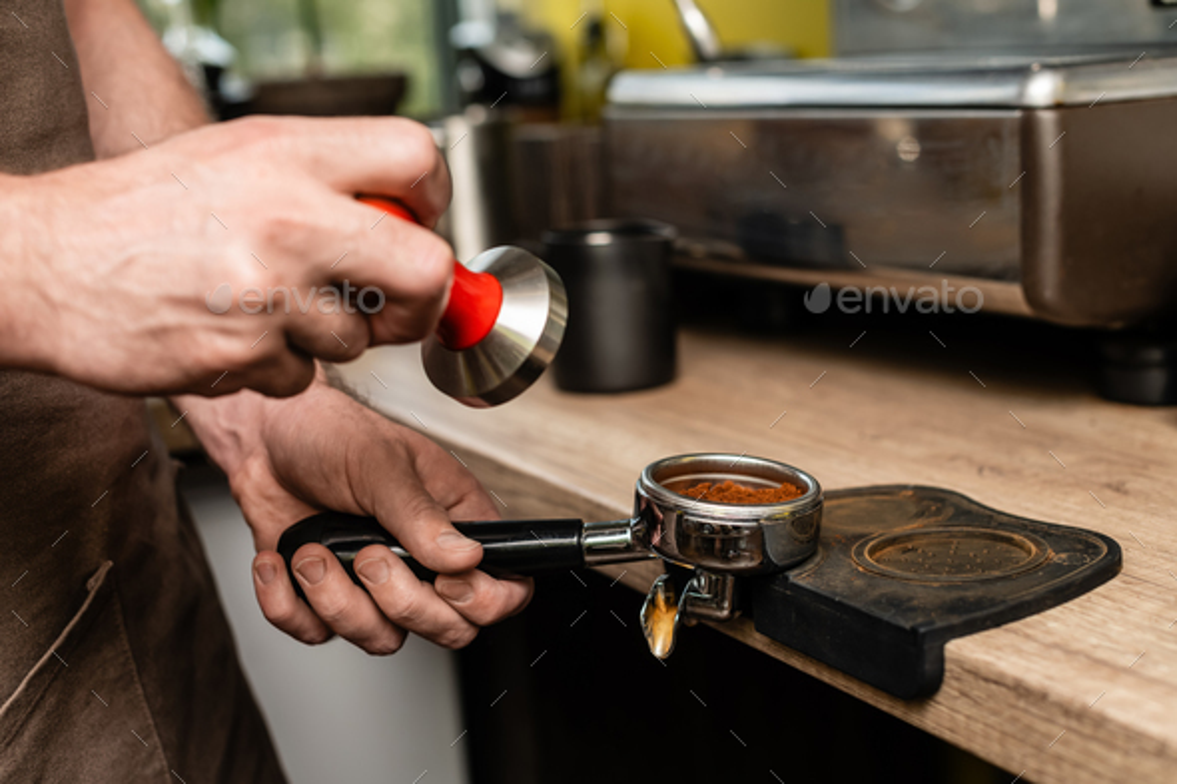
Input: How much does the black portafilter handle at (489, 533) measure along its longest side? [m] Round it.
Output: 0.12
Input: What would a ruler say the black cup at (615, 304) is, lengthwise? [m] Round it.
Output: 0.09
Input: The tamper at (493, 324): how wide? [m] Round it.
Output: 0.05
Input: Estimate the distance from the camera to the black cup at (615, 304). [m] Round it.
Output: 0.83
